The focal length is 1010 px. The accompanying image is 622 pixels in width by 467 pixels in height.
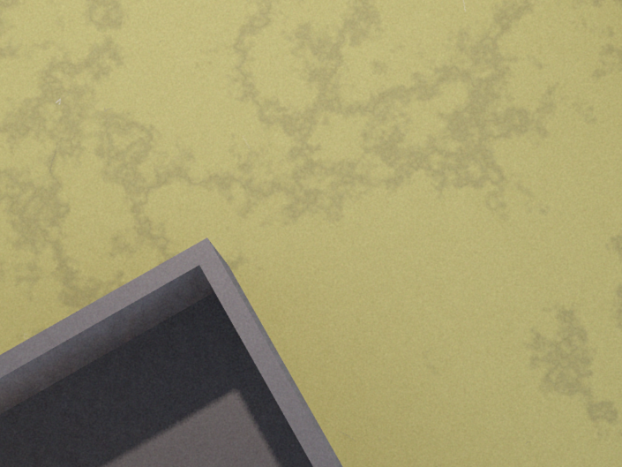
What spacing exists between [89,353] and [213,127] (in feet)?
0.486

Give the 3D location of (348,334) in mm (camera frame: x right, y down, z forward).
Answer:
(21, 56, 562)

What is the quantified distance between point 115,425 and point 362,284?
0.157 meters

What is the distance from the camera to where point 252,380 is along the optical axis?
1.822 ft

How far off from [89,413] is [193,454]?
0.062 metres

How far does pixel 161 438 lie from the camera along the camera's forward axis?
0.551 meters

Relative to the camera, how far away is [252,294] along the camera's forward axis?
565 mm

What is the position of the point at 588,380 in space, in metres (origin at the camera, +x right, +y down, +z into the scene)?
(0.154, 0.082, 0.558)

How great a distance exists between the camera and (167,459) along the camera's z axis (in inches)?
21.63

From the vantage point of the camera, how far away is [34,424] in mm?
552

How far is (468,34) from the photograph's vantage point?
586 millimetres

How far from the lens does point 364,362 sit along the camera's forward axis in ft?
1.836

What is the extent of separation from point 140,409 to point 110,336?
0.216 feet

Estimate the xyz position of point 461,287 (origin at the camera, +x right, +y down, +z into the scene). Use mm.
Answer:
(85, 30, 566)

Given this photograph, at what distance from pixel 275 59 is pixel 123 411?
0.714ft

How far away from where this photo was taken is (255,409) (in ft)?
1.815

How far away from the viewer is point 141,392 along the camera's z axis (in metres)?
0.555

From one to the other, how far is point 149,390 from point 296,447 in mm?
87
